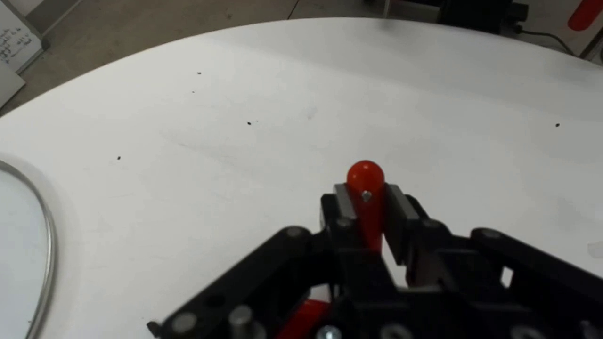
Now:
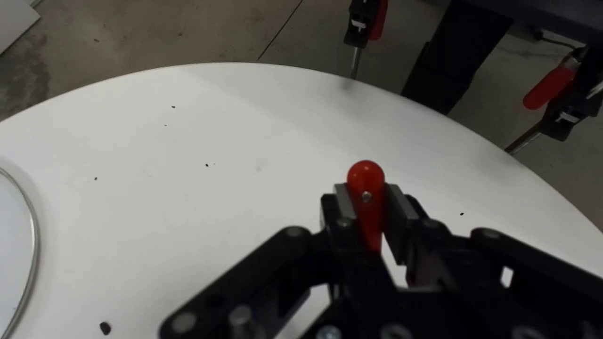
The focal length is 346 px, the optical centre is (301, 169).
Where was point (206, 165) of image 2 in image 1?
[248, 123]
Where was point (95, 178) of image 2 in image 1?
[118, 157]
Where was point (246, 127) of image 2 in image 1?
[285, 81]
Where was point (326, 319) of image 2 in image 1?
on the gripper
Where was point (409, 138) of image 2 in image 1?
[470, 62]
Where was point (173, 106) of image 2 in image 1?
[199, 72]
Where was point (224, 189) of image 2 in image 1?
[273, 146]
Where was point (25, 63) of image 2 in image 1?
hidden
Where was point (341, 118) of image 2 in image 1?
[389, 56]
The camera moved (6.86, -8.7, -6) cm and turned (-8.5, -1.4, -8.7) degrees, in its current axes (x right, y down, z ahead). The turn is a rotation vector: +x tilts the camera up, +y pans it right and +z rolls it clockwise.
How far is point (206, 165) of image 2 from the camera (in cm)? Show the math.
In image 1: (248, 123)
Lens distortion: small
With the camera's turn undone = (248, 123) rotated by (8.5, 1.4, 8.7) degrees = (267, 63)
Parallax in y = 63 − 165 = -102 px
Pixels from centre = 63 − 169 = -106 px
Depth = (focal length × move down − pixels from centre × move ahead) ÷ parallax = (346 × (-8.7) − (-106) × (-6)) ÷ (-102) = (-3010.2 − 636) ÷ (-102) = -3646.2 ÷ (-102) = 35.7 cm
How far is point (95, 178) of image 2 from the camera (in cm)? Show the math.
In image 1: (118, 157)
Lens distortion: small
With the camera's turn undone = (118, 157) rotated by (8.5, 1.4, 8.7) degrees = (133, 78)
Parallax in y = 78 − 178 = -100 px
Pixels from centre = 78 − 169 = -91 px
Depth = (focal length × move down − pixels from centre × move ahead) ÷ parallax = (346 × (-8.7) − (-91) × (-6)) ÷ (-100) = (-3010.2 − 546) ÷ (-100) = -3556.2 ÷ (-100) = 35.6 cm
